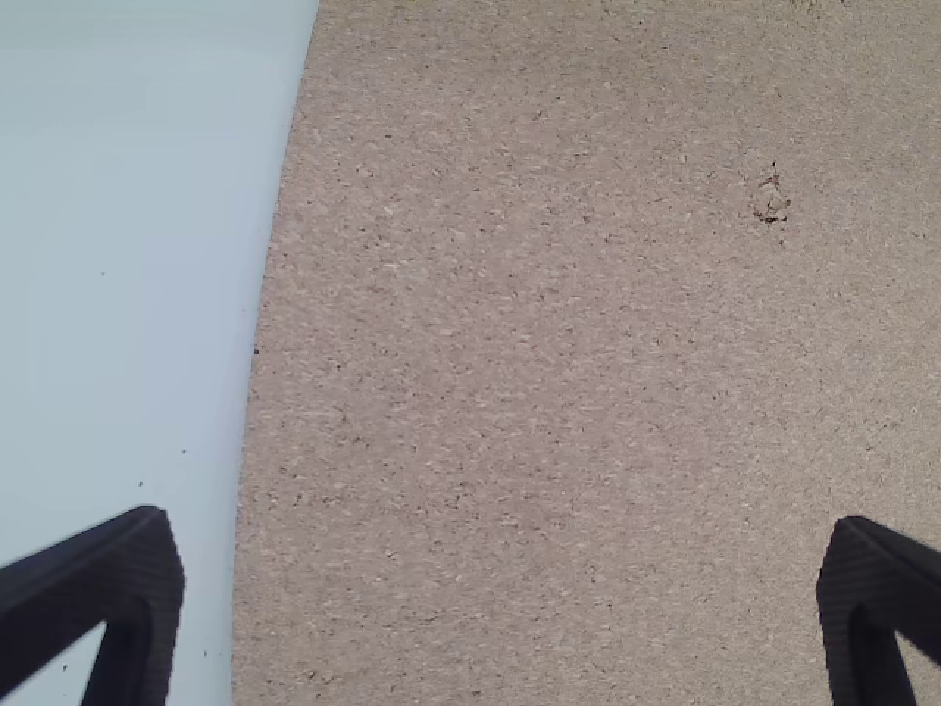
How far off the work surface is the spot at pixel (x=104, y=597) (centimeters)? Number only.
10.4

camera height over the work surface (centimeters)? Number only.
18.3

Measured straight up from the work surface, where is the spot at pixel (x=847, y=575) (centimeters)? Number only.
9.9

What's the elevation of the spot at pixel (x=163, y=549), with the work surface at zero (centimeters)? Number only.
8.9

